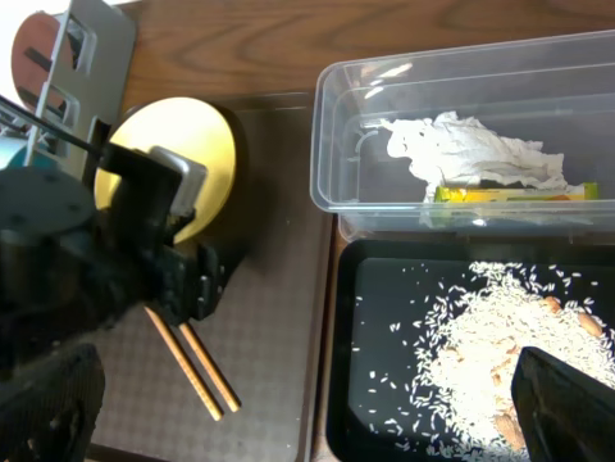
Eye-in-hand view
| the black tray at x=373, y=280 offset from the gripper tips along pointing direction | 26.8 cm |
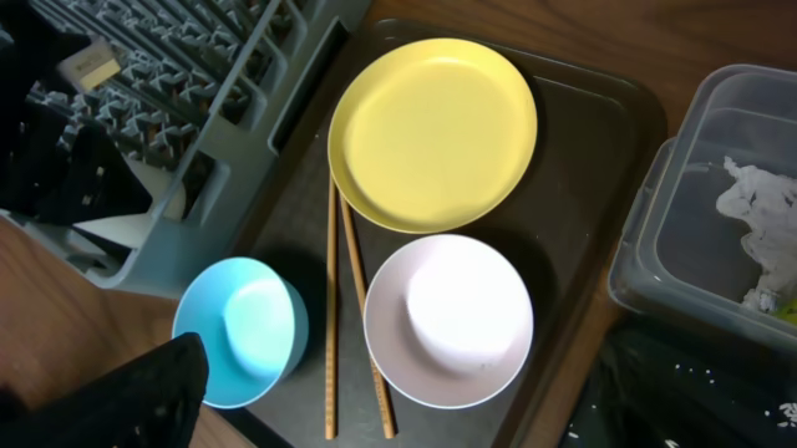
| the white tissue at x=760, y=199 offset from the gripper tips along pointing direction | 18.2 cm |
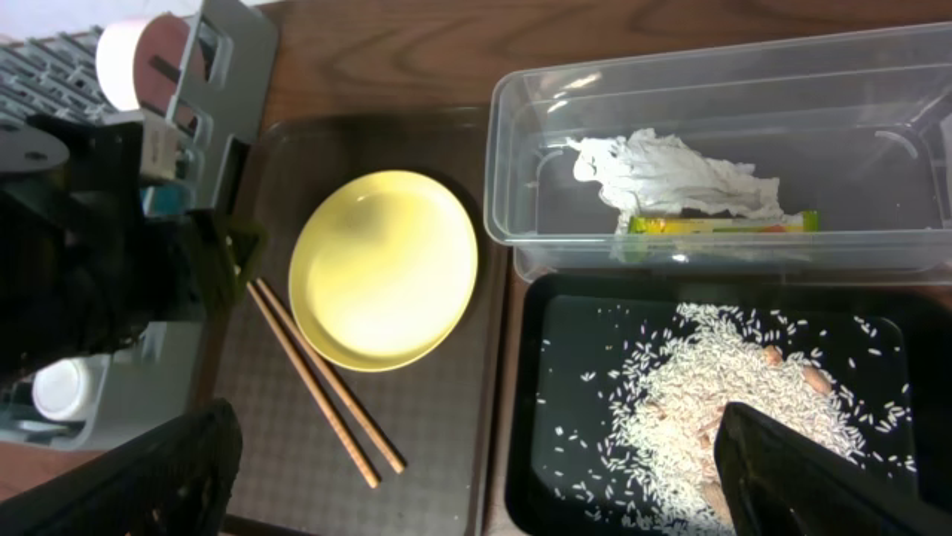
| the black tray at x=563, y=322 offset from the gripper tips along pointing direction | 26.9 cm |
